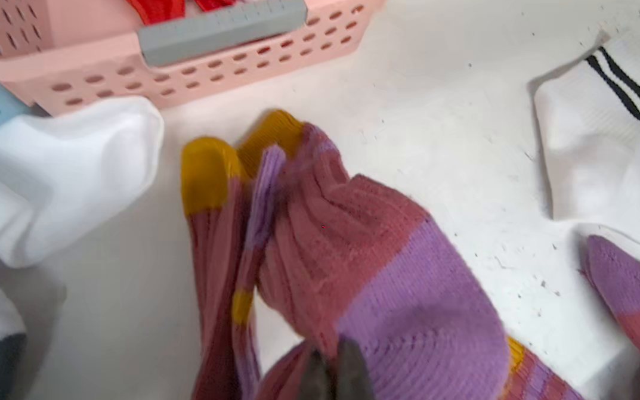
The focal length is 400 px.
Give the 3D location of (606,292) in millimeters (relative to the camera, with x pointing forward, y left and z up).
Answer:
(251, -173, -50)

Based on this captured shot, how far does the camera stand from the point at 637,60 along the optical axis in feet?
1.01

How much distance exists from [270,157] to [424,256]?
0.259 ft

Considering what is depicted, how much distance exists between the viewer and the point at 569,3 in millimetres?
327

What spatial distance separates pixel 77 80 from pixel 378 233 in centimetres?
16.4

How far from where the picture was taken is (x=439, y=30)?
30.0 cm

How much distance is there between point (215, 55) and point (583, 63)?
0.930ft

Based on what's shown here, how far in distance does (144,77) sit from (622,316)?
0.985 ft

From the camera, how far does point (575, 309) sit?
0.26m

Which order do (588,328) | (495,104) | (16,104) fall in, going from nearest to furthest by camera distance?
(16,104), (588,328), (495,104)

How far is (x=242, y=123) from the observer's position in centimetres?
25.8

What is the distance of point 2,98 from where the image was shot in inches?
8.13

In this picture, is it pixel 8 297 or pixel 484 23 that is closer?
pixel 8 297

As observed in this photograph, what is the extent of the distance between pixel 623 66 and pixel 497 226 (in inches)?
7.15

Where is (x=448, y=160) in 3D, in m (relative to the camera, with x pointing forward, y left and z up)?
(0.273, -0.088, 0.027)

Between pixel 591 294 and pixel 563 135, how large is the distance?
10.0 cm

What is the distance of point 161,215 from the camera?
0.779ft

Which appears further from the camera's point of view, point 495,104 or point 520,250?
point 495,104

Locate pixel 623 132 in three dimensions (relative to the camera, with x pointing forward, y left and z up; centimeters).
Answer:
(29.0, -22.5, 4.8)

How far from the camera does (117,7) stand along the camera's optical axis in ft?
0.86

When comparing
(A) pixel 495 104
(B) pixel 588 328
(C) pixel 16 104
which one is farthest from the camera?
(A) pixel 495 104

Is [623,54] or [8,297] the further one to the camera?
[623,54]

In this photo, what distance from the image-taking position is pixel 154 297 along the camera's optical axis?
0.23 m
